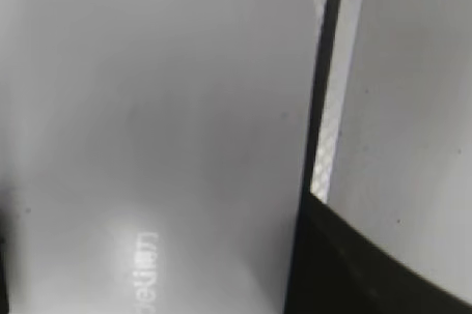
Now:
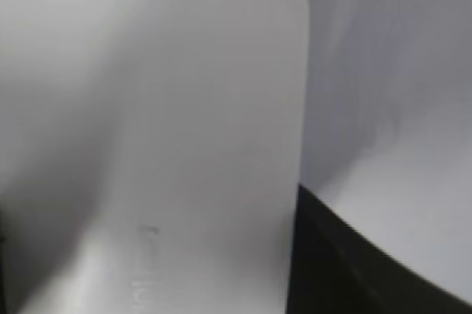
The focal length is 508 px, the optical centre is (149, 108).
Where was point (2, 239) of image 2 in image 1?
on the gripper
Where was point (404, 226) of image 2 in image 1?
out of view
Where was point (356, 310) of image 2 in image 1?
on the gripper
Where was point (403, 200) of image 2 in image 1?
out of view
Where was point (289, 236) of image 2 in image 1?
on the gripper
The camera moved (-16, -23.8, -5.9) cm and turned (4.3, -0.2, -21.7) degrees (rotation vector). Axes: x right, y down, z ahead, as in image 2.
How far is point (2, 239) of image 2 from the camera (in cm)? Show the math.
Same point in image 1: it moves with the camera, so can't triangulate
Depth ≈ 10.3 cm
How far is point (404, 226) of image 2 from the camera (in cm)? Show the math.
Same point in image 1: out of view, so can't triangulate
Depth ≈ 13.9 cm
